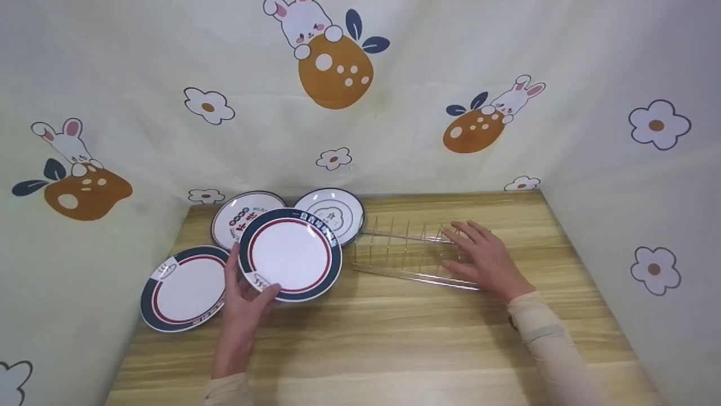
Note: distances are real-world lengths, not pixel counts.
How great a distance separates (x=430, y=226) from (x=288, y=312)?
0.39 m

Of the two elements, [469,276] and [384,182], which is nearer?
[469,276]

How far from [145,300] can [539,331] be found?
0.78 m

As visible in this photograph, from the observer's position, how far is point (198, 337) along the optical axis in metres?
0.60

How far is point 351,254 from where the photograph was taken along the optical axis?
0.72 metres

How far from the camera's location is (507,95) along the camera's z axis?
0.56 m

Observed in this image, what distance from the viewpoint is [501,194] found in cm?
83.7

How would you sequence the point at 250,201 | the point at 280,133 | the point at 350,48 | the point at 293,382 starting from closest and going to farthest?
the point at 350,48 < the point at 293,382 < the point at 280,133 < the point at 250,201

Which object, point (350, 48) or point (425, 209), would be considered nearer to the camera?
point (350, 48)

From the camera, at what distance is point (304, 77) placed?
1.686 ft

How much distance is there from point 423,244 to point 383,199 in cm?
17.9

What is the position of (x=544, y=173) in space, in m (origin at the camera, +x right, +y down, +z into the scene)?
(0.482, -0.074, 0.788)

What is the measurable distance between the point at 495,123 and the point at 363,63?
1.055ft

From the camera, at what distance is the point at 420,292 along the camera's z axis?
65.0cm

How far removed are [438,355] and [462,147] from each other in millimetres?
443

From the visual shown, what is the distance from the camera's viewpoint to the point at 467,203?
0.81 m

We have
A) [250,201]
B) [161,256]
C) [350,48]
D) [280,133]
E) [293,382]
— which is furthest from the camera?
[250,201]

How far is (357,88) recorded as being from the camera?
1.697 feet

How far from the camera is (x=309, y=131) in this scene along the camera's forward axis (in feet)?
2.06

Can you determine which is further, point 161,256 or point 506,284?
point 161,256

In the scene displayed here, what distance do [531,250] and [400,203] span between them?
343 mm

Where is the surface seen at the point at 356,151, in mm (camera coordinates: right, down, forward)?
(-21, -119, 709)

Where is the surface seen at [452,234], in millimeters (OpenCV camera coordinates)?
(186, 72, 626)
